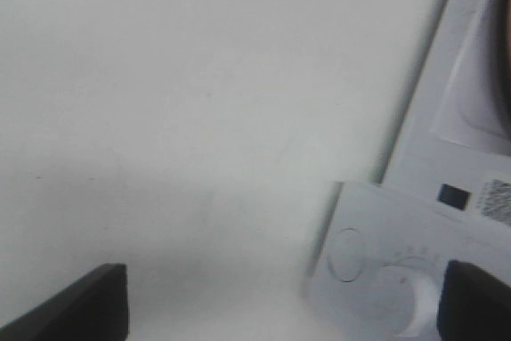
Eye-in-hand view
<question>how much sideways and how much vertical for the gripper to target the dial at (x=417, y=298)
In cm, please. Reply in plain English.</question>
<answer>Just 7.2 cm to the right and 6.9 cm down.</answer>
<question>Tell me the along-axis distance from the gripper's tips to the dial at (x=417, y=298). In cm, please. Reply in plain English.</question>
<answer>Still 9.4 cm.</answer>
